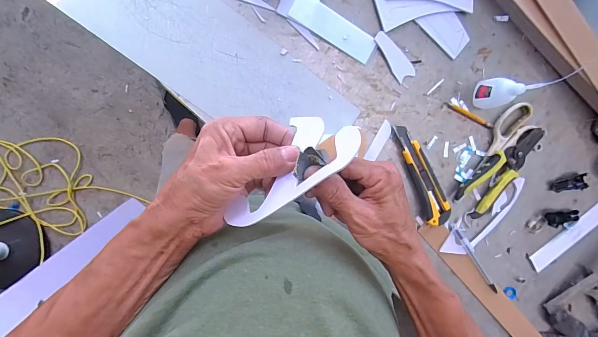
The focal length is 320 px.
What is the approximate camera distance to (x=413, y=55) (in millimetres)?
495

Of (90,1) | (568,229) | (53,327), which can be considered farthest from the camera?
(568,229)

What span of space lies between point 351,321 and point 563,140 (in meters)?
0.524

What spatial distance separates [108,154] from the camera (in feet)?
3.786

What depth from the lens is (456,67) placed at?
505 mm

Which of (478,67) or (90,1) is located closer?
(90,1)

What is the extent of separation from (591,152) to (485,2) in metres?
0.313

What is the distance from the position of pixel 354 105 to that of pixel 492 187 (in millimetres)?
264

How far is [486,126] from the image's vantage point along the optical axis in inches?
20.51

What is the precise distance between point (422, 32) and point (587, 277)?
0.516 metres

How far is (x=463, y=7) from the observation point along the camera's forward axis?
49.1cm

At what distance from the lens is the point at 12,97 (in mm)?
1103

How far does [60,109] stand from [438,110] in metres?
1.222

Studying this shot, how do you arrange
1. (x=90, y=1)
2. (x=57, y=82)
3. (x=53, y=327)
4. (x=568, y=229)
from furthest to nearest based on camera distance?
(x=57, y=82)
(x=568, y=229)
(x=90, y=1)
(x=53, y=327)

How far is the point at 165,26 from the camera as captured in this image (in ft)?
1.435

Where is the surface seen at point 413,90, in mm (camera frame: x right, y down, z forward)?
(176, -120, 499)

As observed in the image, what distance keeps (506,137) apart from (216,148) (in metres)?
0.473

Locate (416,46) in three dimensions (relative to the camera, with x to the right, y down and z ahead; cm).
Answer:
(17.8, -18.5, 49.2)

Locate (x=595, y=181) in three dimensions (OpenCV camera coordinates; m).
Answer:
(0.509, 0.023, 0.556)

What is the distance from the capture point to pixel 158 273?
27.3cm

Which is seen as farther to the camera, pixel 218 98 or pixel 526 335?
pixel 526 335

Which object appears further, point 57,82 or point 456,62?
point 57,82

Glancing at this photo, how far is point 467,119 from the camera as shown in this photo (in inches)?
20.37
